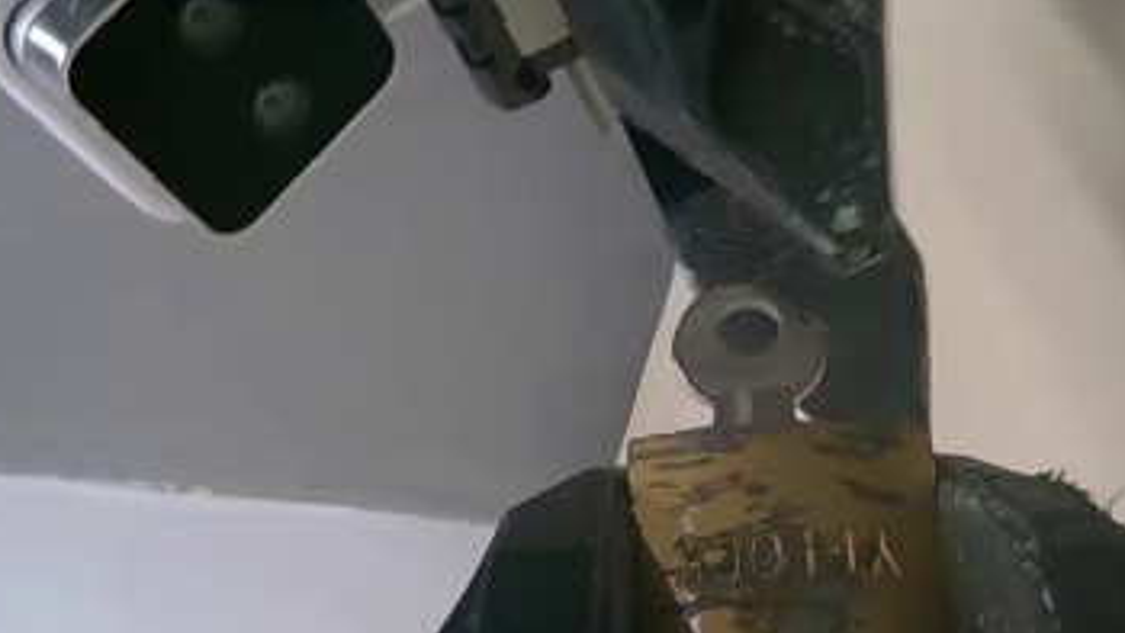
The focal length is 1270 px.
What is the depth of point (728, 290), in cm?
10.2
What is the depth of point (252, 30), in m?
0.160
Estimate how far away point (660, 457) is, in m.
0.096
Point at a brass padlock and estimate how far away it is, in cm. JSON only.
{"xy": [792, 573], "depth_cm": 8.9}
